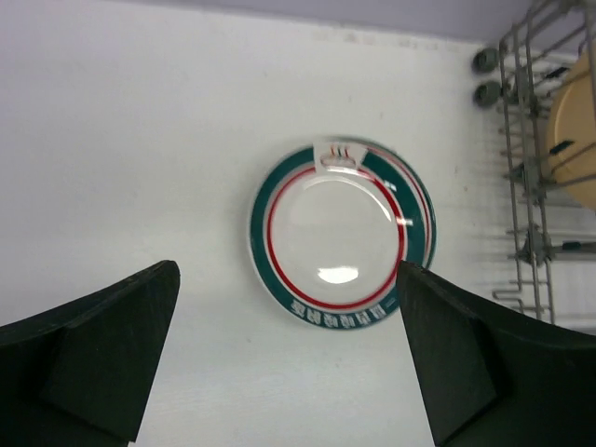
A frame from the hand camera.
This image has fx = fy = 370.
fingertips to the small wheel at pixel (487, 93), forward component along the approach axis only? (in meters) No need to be exact. Format: JSON
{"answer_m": 0.35}
Compute the distance between the fingertips and the plate at pixel (342, 211). (in meters) No need to be exact. Format: JSON
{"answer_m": 0.27}
In the left-right direction, how far is the small wheel at pixel (487, 93) from the fingers? (in meters) No need to be exact. Format: JSON Positive means right.
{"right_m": 0.25}
